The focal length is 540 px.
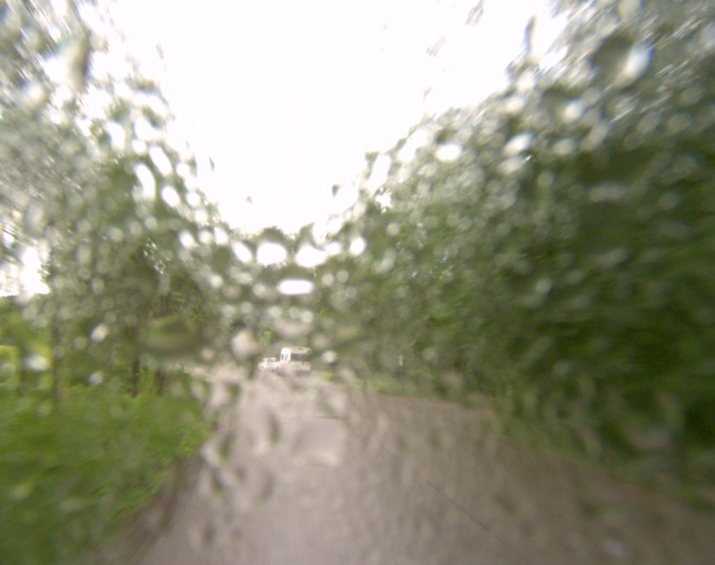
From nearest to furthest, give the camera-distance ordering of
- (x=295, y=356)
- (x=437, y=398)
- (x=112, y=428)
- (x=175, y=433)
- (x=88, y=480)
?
(x=88, y=480), (x=112, y=428), (x=175, y=433), (x=437, y=398), (x=295, y=356)

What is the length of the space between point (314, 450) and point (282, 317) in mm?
64984

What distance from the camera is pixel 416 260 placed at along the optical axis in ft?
78.0

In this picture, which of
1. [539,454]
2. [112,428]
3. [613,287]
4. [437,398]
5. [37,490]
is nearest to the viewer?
[37,490]

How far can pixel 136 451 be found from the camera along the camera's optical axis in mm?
8755

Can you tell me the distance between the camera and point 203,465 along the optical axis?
9.20 m

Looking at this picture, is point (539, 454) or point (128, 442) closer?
point (128, 442)

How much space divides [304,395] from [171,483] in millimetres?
15078

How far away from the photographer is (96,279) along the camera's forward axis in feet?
51.4

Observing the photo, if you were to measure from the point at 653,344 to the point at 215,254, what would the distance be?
12.6m

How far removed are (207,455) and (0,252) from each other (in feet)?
17.2

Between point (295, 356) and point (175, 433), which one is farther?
point (295, 356)

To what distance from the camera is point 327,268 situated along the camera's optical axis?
101 feet

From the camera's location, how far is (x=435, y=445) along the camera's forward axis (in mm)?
10607

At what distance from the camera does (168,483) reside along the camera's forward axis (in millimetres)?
8176

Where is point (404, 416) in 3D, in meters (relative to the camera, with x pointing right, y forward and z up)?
(1.26, 15.40, -3.86)

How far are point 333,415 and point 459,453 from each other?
669 centimetres

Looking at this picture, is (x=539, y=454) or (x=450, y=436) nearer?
(x=539, y=454)

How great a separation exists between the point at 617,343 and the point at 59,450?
23.4 ft

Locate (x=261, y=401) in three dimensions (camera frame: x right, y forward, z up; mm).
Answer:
(-3810, 20150, -4586)

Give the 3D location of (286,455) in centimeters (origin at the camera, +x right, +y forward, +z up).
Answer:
(-130, 925, -310)

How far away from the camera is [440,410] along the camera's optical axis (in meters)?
18.9

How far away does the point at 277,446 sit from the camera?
10405 mm
